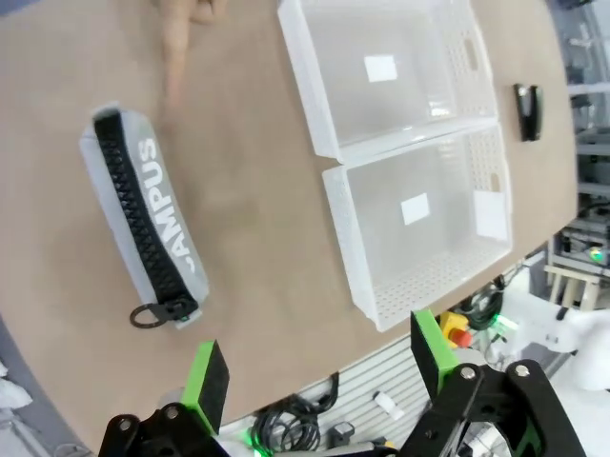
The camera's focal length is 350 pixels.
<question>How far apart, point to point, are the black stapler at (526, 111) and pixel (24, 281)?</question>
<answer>around 83 cm</answer>
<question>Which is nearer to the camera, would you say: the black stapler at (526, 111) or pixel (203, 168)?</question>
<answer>pixel (203, 168)</answer>
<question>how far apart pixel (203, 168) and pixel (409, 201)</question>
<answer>around 32 cm</answer>
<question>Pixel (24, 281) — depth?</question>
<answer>around 28 cm</answer>
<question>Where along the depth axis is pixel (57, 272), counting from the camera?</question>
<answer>around 30 cm</answer>
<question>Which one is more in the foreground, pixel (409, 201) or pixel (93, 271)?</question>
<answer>pixel (93, 271)</answer>
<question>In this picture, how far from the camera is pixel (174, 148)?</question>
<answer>around 35 cm</answer>
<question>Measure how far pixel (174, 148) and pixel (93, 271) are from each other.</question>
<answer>around 16 cm</answer>
